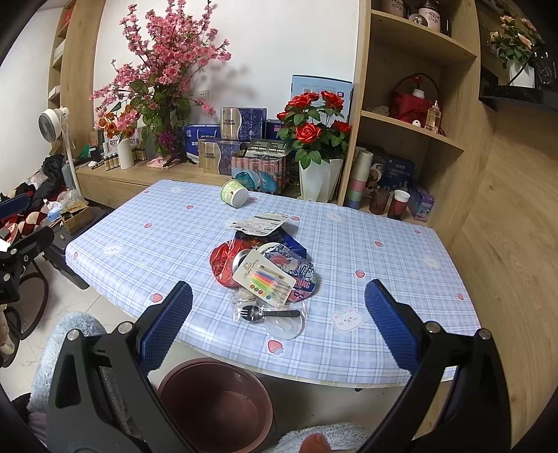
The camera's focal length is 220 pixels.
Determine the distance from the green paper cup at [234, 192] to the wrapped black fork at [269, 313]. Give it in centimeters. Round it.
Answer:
Straight line: 41 cm.
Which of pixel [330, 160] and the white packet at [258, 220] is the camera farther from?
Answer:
My answer is pixel [330, 160].
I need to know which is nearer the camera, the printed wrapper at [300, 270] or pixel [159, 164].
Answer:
Pretty sure it's the printed wrapper at [300, 270].
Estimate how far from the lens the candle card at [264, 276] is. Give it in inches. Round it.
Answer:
15 in, roughly.
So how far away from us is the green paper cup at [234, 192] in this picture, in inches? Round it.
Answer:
26 in or so.
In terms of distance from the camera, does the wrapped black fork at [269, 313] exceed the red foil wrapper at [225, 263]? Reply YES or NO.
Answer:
NO
